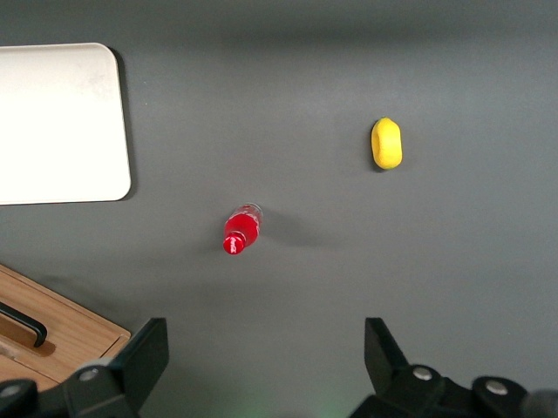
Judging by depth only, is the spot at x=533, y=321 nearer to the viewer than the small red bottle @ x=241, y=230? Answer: No.
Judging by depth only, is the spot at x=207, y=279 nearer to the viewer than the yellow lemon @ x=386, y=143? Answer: No.
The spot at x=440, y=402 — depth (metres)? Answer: Somewhere near 0.088 m.
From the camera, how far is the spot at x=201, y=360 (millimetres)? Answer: Maybe 677 mm.
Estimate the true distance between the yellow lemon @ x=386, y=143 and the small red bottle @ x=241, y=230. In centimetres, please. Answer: ~27.6 cm
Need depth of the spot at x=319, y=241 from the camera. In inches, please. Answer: It's about 24.8 in away.
